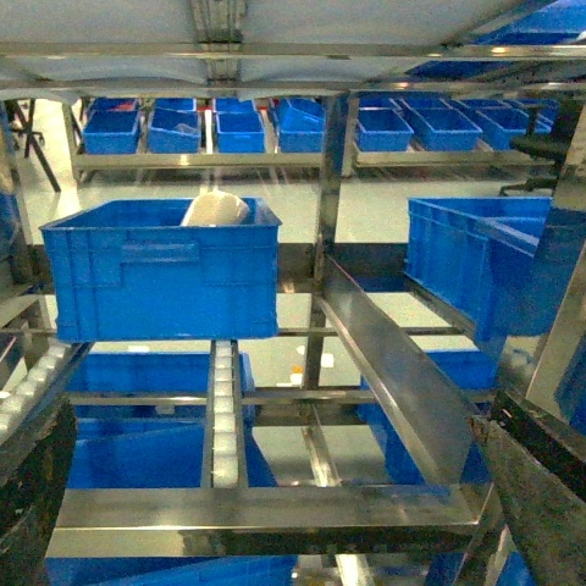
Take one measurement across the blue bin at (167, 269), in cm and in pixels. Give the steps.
Actual span ~ 30.0 cm
Opposite edges: (52, 271), (275, 268)
Span in pixels = sqrt((275 - 52)**2 + (271 - 268)**2) = 223 px
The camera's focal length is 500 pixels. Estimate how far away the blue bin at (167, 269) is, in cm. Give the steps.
Distance = focal length * actual span / span in pixels = 500 * 30.0 / 223 = 67.3 cm
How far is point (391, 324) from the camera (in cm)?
63.9
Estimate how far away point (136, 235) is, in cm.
63.6
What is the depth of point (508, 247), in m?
0.59
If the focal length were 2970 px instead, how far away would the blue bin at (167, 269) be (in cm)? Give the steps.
Distance = focal length * actual span / span in pixels = 2970 * 30.0 / 223 = 399.6 cm
